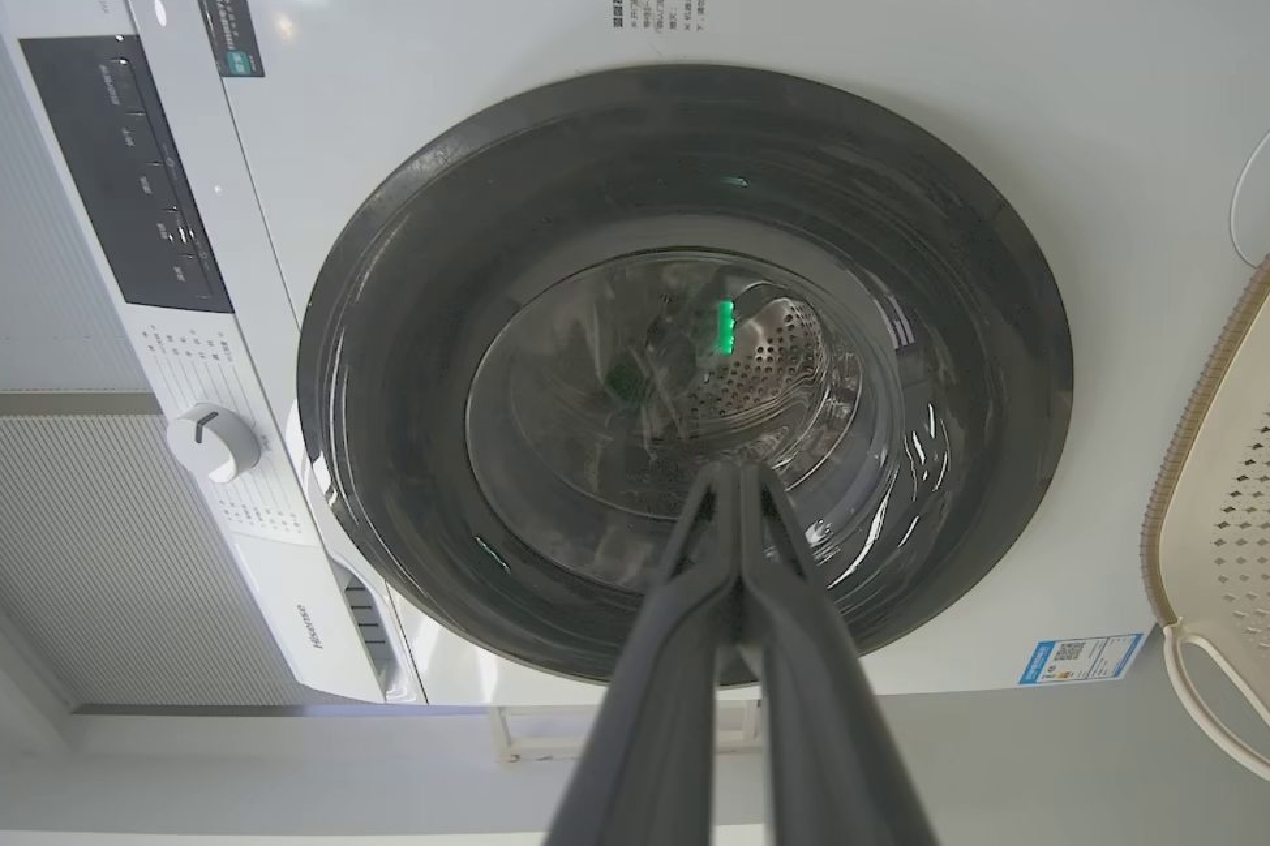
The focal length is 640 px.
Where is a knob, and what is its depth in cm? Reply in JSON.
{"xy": [215, 442], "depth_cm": 39.7}
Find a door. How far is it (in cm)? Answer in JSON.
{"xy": [681, 372], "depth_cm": 45.1}
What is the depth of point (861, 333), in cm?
39.1
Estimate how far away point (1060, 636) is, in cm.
54.9
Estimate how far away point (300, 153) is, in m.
0.328
